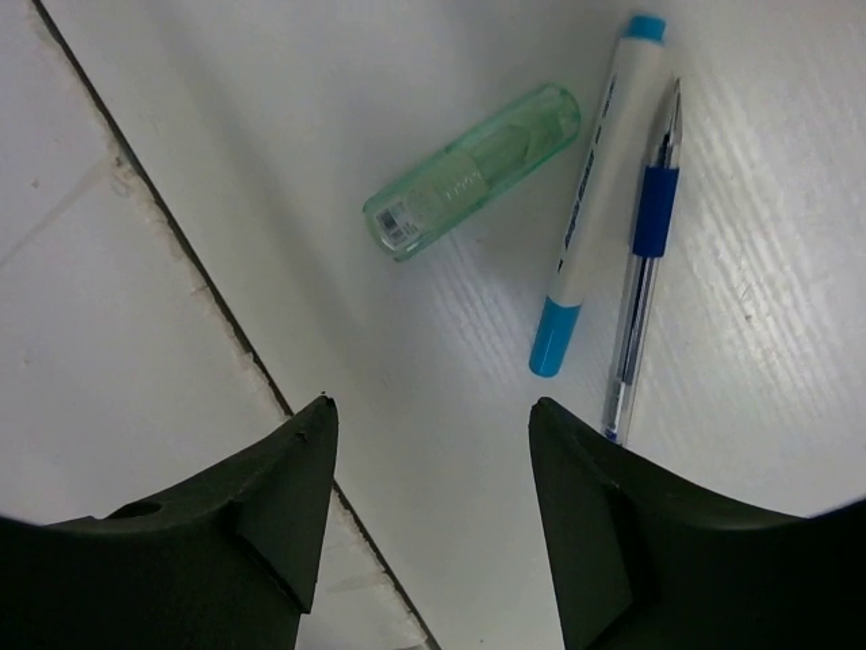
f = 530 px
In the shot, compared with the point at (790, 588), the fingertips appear higher.
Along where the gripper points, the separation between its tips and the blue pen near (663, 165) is 2.7 inches.
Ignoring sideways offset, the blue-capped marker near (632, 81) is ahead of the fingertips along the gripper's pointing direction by 3.3 inches.
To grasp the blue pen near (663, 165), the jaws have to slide right.
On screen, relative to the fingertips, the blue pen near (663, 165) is higher.
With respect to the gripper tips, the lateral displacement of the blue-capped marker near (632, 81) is 2.5 inches right.
